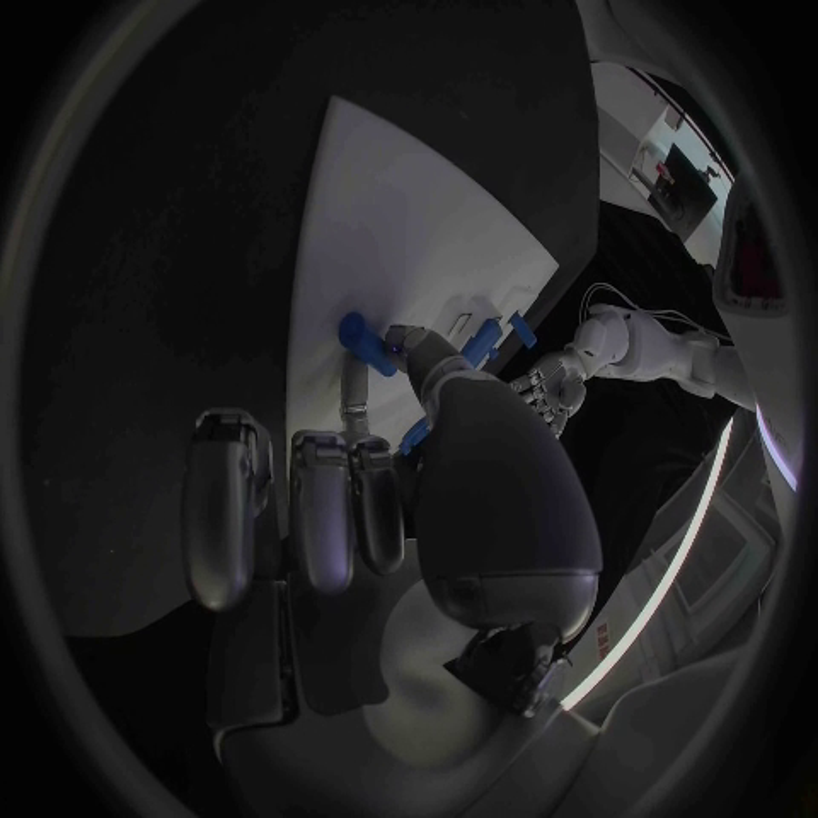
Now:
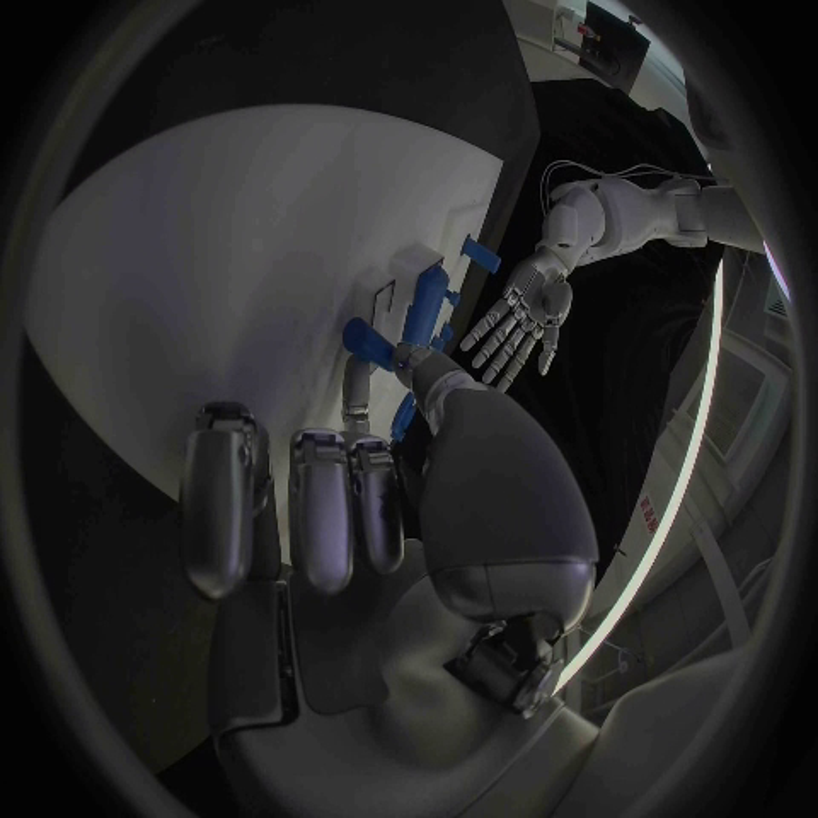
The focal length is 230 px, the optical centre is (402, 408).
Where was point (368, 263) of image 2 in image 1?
[458, 292]
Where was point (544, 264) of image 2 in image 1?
[568, 363]
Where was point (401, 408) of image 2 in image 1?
[413, 428]
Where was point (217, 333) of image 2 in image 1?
[381, 271]
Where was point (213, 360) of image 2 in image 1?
[369, 285]
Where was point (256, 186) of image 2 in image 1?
[441, 209]
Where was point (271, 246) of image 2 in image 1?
[428, 246]
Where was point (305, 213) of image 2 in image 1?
[449, 240]
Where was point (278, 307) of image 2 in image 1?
[410, 284]
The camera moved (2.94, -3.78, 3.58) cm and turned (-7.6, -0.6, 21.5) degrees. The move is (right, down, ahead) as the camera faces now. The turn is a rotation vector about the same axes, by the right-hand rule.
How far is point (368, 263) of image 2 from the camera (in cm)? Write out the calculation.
Same point in image 1: (458, 292)
Lens distortion: too large to triangulate
Depth by eye ≈ 11.3 cm
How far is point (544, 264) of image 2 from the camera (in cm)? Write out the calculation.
Same point in image 1: (568, 363)
Lens distortion: too large to triangulate
Depth by eye ≈ 30.3 cm
